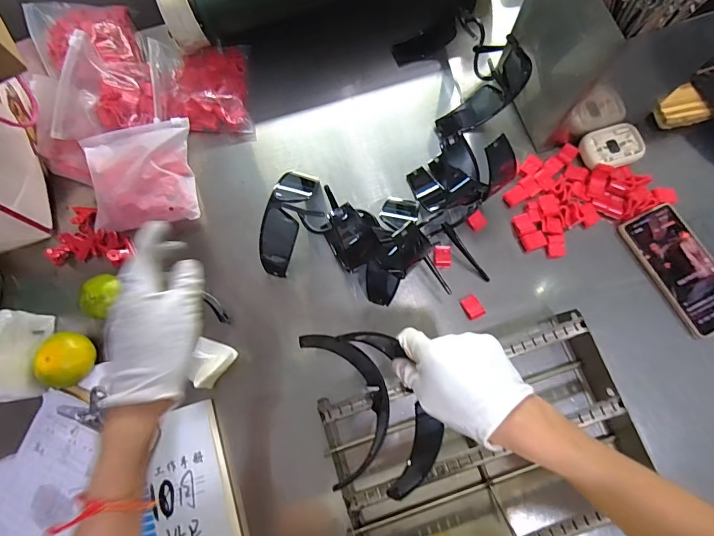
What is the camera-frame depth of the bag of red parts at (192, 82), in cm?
57.3
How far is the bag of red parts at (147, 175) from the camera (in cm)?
53.8
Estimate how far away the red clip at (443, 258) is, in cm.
51.5
